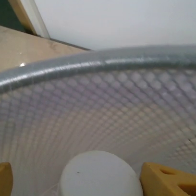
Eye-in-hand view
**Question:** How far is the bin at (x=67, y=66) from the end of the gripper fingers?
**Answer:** Approximately 5.6 cm.

